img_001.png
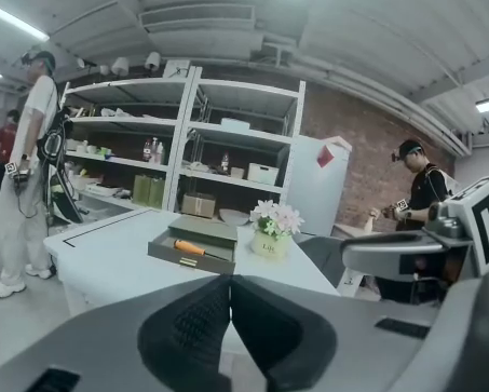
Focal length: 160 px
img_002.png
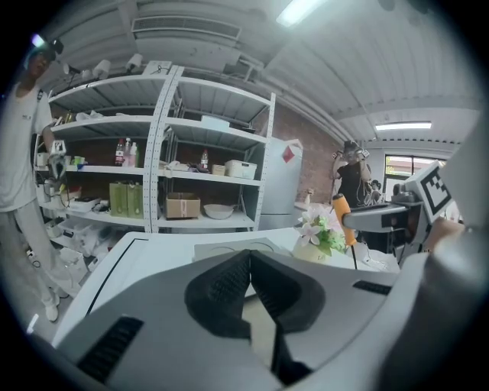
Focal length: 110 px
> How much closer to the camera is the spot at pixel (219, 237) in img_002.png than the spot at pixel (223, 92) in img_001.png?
99 centimeters
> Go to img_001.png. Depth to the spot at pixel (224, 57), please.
173 centimeters
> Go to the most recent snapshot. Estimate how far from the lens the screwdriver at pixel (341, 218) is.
16 centimeters
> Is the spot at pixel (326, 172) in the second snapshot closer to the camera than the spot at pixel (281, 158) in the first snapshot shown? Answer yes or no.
no
